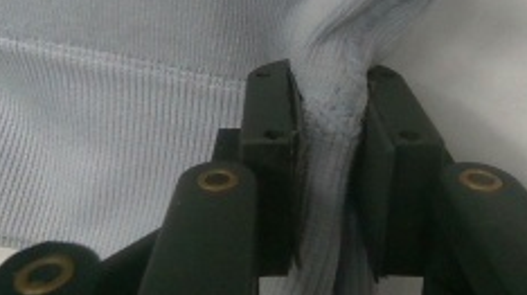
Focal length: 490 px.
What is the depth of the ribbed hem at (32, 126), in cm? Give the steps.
Actual size ≈ 4.8 cm
Opposite edges: (8, 243), (50, 43)
Size in pixels = √((50 - 8)² + (243 - 43)²) = 204 px
Depth = focal length · actual size / size in pixels = 490 · 4.8 / 204 = 11.5 cm
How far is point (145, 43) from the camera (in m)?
0.11
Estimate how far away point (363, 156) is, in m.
0.09
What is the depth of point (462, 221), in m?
0.06
